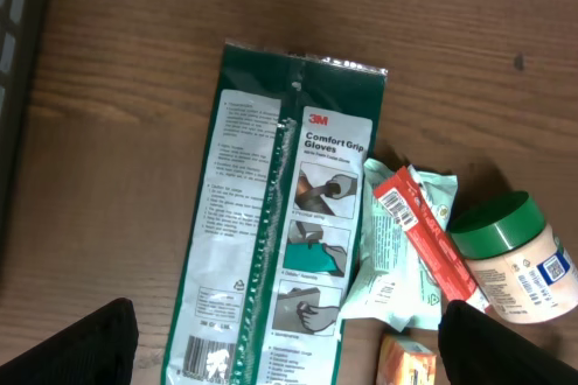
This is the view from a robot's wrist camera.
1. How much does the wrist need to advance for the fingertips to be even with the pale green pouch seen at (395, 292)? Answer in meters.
Around 0.153 m to go.
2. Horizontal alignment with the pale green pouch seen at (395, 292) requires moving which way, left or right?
Right, that's it.
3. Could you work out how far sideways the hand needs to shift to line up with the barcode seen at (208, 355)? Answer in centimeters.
5.8 cm left, roughly.
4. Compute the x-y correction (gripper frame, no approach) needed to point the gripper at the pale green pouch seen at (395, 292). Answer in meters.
The in-plane displacement from the gripper axis to the pale green pouch seen at (395, 292) amounts to 0.084 m right and 0.126 m down.
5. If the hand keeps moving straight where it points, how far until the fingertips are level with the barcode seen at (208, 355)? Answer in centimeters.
About 13.1 cm along the axis.
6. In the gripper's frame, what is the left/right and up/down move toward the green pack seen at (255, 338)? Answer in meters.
The alignment correction needed for the green pack seen at (255, 338) in the gripper's own frame is 0.023 m left and 0.161 m down.
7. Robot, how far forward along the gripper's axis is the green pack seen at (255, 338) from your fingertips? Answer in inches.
The green pack seen at (255, 338) is 5.5 in ahead.
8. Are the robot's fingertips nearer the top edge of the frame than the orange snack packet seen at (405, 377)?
Yes.
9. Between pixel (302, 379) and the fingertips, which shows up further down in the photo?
Pixel (302, 379) is further down in the photo.
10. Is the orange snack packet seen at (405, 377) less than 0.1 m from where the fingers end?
No.
